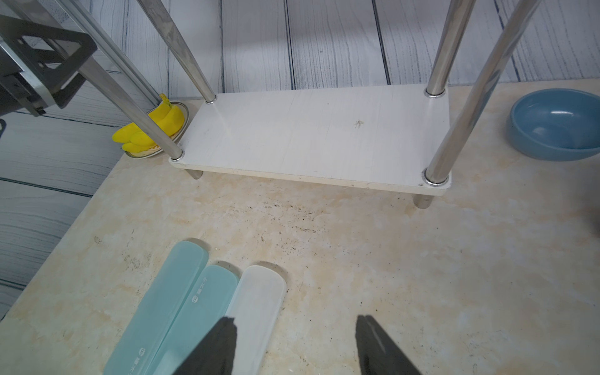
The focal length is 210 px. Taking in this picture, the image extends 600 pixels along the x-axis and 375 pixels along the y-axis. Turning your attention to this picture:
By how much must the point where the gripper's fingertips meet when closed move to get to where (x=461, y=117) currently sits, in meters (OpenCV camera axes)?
(0.154, -0.121, 0.102)

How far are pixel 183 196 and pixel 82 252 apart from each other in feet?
0.823

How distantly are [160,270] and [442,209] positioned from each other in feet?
1.566

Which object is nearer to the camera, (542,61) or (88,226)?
(542,61)

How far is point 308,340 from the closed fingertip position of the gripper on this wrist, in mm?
220

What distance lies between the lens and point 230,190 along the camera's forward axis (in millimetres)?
436

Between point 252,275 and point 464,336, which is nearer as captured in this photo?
point 464,336

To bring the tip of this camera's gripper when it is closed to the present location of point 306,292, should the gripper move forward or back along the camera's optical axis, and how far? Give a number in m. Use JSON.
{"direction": "forward", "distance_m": 0.212}

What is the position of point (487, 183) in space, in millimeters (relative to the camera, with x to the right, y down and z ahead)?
(286, -22, 314)

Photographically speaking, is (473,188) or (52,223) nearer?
(473,188)

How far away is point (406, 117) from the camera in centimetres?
32.6

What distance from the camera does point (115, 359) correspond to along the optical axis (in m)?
0.321

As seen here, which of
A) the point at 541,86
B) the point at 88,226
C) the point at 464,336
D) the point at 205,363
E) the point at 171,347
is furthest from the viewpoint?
the point at 88,226

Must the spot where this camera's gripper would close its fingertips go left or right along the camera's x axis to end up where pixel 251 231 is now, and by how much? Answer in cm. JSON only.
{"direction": "left", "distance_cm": 8.3}

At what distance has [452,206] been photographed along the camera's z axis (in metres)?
0.312

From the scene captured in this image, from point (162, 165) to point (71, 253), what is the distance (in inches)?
10.30

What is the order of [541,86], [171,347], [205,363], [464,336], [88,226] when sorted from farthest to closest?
[88,226] → [541,86] → [171,347] → [464,336] → [205,363]

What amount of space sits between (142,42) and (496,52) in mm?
777

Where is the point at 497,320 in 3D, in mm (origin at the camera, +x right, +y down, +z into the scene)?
(234, 132, 243)

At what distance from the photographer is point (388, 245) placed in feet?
1.018

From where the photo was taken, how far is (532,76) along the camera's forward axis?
39.1 cm

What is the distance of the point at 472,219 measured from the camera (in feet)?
0.976

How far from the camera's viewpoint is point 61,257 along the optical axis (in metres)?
0.471

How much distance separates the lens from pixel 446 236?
296mm

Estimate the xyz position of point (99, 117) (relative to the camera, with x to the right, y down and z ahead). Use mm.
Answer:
(-550, -213, 585)

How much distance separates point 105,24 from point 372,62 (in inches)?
27.53

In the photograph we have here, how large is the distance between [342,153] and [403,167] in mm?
88
